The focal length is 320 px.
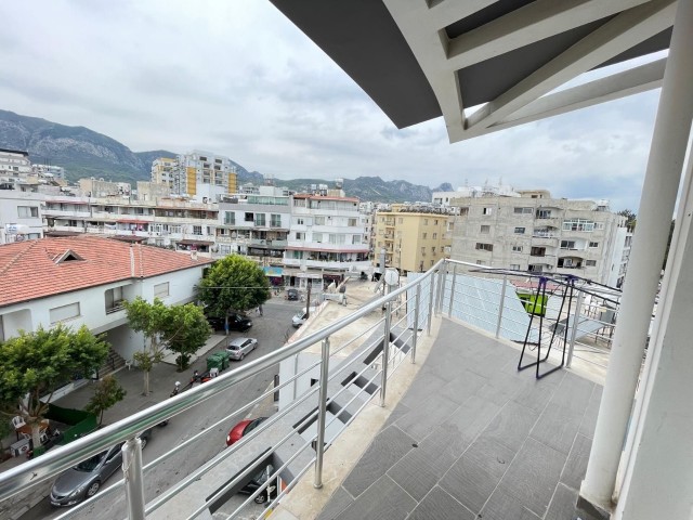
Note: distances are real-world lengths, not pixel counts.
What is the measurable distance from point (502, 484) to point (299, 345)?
1.44 metres

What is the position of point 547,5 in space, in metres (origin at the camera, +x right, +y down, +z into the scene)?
(0.81, -1.02, 1.29)

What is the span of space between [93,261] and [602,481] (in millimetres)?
15330

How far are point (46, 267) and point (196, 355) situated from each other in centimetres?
630

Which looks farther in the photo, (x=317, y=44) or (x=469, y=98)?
(x=469, y=98)

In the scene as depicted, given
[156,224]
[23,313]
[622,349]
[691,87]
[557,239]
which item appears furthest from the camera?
[156,224]

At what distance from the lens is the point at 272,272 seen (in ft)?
85.1

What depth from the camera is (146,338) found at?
12.5 meters

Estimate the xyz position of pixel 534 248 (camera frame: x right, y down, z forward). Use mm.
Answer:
(13242, -801, 22609)

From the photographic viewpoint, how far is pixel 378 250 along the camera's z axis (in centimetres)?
3391

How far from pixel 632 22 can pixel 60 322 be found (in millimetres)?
13685

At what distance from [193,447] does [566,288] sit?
9994 millimetres

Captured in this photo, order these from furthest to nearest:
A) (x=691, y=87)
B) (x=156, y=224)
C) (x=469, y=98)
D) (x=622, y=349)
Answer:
(x=156, y=224), (x=469, y=98), (x=622, y=349), (x=691, y=87)

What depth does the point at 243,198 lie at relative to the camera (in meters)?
28.3

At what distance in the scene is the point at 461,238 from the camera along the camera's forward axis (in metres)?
24.7

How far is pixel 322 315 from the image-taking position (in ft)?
32.7

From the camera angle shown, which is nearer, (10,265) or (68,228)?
(10,265)

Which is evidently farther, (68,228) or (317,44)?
(68,228)

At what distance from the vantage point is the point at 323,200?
24.6 meters

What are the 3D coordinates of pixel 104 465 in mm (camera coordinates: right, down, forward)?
(-5246, 4448, 6953)

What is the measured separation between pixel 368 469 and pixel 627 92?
290 cm

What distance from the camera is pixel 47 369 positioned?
800 centimetres

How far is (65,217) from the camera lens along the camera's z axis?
2811cm
